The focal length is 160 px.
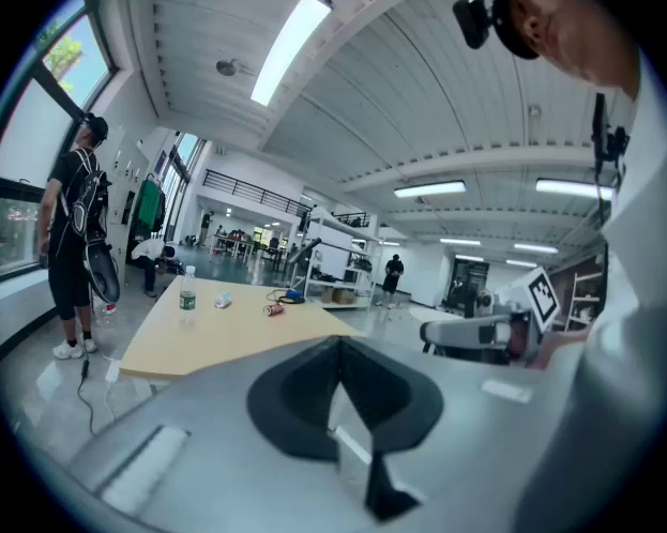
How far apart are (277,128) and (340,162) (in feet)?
3.916

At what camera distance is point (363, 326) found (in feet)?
9.413

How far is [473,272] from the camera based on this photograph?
4.604m

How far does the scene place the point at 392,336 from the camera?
2632 millimetres

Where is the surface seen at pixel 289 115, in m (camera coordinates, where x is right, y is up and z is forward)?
(-0.590, 1.991, 1.594)

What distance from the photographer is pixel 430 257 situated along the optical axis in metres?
5.068

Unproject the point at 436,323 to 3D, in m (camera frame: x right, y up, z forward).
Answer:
(0.118, -0.067, 0.163)

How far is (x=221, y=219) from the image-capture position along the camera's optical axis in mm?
4911

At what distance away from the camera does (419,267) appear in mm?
5352

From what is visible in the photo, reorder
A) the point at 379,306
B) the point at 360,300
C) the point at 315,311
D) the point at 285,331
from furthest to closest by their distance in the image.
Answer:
the point at 379,306
the point at 360,300
the point at 315,311
the point at 285,331

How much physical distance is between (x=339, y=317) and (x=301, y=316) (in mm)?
2272

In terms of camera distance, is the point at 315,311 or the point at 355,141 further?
the point at 355,141

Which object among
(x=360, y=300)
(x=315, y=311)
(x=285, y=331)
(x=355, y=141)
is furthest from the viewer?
(x=360, y=300)

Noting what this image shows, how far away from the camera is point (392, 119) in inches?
54.03

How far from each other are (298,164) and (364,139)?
1.498 m

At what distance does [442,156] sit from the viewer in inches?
64.79

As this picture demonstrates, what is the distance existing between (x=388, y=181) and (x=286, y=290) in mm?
2394

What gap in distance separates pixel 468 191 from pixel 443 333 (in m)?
3.348

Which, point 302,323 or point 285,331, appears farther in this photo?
point 302,323

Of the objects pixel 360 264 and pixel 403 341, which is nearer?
pixel 403 341

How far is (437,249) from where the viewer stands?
490.0 cm

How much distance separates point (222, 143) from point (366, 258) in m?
3.984

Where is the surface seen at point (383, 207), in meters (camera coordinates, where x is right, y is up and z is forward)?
(1.373, 1.618, 4.119)
